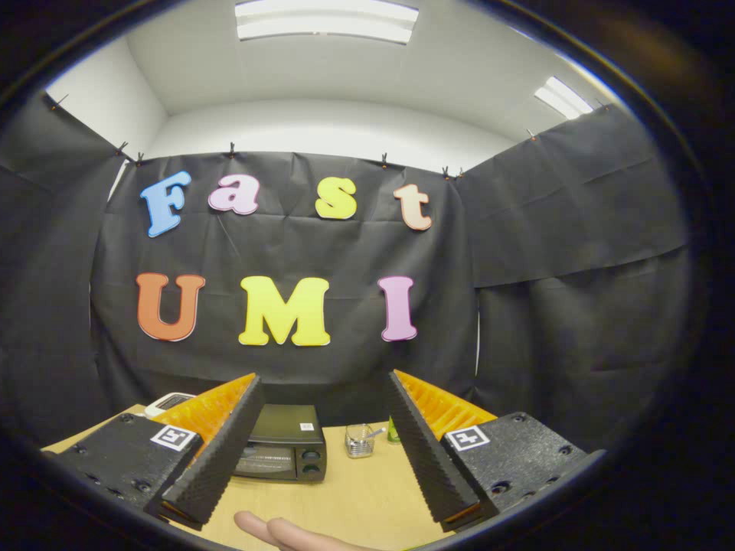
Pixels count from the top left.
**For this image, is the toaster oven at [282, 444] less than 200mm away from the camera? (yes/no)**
No.

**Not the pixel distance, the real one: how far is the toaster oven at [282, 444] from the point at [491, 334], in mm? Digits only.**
1001

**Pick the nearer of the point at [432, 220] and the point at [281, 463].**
point at [281, 463]

